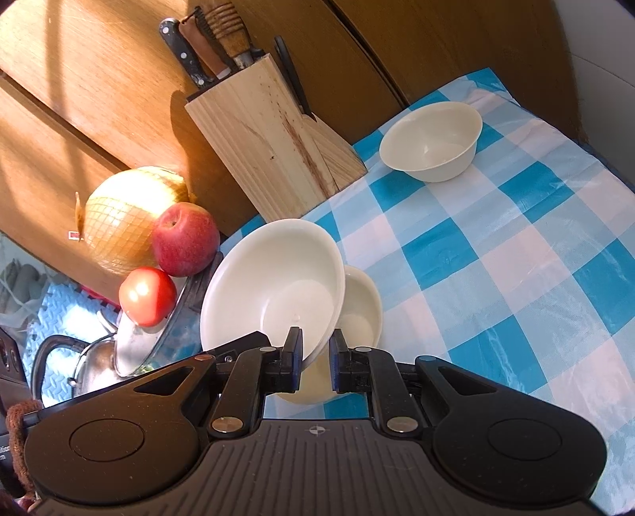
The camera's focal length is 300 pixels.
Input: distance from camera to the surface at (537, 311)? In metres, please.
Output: 0.160 metres
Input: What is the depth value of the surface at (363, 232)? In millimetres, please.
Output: 309 millimetres
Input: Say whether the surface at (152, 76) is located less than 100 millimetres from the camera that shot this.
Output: No
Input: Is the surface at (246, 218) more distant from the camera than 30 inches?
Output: No
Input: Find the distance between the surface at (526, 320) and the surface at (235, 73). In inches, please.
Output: 13.6 inches
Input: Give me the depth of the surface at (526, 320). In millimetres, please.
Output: 163 millimetres
